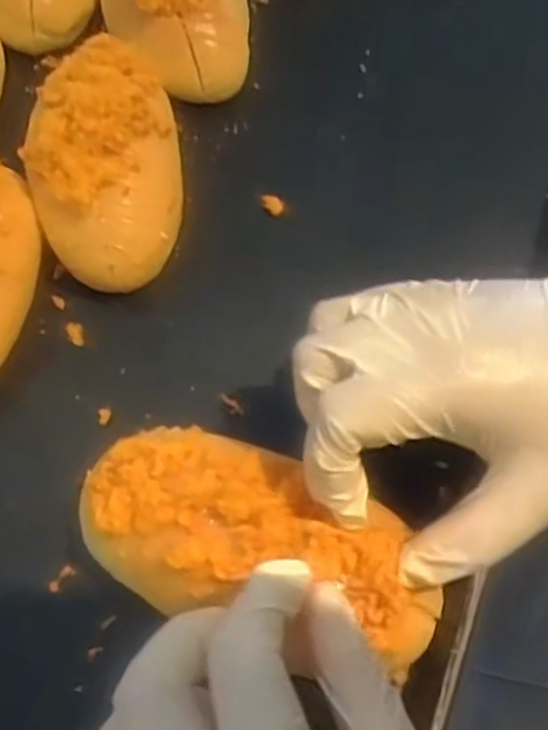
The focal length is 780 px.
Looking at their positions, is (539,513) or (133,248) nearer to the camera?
(539,513)

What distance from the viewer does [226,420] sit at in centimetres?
35.8

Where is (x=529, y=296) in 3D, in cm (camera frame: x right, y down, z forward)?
(9.0, -2.4, 27.5)

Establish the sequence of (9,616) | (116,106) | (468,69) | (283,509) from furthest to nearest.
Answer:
(468,69) → (116,106) → (9,616) → (283,509)

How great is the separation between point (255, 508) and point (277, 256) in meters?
0.162

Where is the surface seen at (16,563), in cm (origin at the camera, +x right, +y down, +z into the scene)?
(-10.9, 8.4, 33.4)

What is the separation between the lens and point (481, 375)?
249 mm

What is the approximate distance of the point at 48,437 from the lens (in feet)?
1.181

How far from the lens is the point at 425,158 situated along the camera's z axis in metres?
0.424

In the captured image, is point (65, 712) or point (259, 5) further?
point (259, 5)

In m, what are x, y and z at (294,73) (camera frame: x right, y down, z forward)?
(0.012, -0.173, 0.457)

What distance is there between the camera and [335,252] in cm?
40.2

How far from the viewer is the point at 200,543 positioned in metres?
0.282

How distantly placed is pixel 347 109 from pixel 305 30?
0.070 m

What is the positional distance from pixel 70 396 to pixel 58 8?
9.30 inches

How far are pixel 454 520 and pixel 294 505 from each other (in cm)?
5.7

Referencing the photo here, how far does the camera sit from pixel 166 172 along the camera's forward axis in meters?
0.382

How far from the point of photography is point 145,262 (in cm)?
37.1

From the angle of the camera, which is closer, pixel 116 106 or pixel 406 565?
pixel 406 565

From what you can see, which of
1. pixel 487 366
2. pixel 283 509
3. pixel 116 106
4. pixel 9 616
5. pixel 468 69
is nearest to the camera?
pixel 487 366

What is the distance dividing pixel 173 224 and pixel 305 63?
15.3 centimetres

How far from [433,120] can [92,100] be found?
0.614 ft

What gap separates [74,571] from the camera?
0.331 metres
